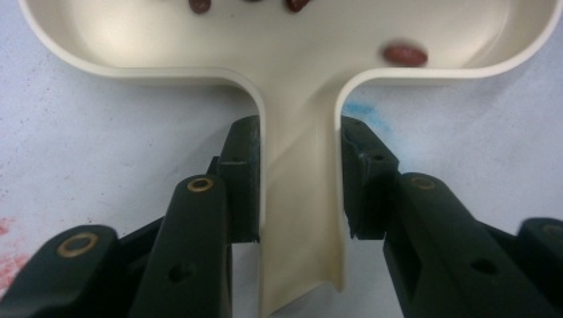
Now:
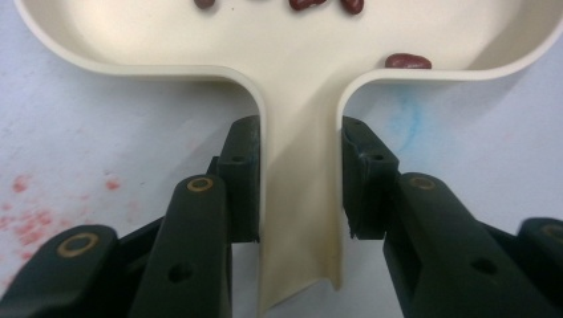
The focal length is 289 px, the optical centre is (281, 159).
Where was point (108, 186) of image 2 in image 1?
hidden
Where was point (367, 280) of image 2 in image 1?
out of view
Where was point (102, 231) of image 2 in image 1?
on the gripper
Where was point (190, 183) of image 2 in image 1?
on the gripper
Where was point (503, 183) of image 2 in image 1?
hidden
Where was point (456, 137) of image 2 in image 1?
hidden
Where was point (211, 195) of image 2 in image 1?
on the gripper
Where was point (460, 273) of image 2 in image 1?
on the gripper
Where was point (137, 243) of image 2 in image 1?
on the gripper
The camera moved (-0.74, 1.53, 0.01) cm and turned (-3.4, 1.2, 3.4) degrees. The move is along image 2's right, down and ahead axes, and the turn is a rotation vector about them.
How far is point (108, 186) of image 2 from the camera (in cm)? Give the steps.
Same point in image 1: hidden, so can't triangulate
Depth ≈ 10.7 cm
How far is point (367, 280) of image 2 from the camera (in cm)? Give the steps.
Same point in image 1: out of view, so can't triangulate
Depth ≈ 11.3 cm
